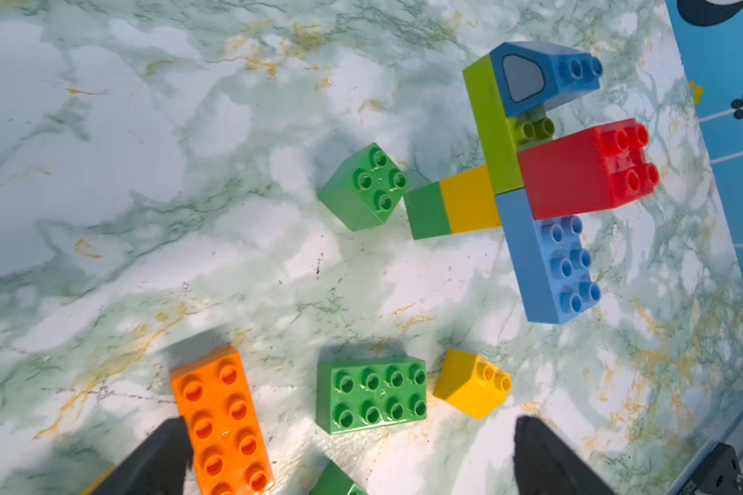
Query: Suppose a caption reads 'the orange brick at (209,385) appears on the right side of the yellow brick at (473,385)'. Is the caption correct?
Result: no
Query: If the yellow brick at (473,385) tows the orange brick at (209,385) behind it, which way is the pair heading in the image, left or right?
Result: right
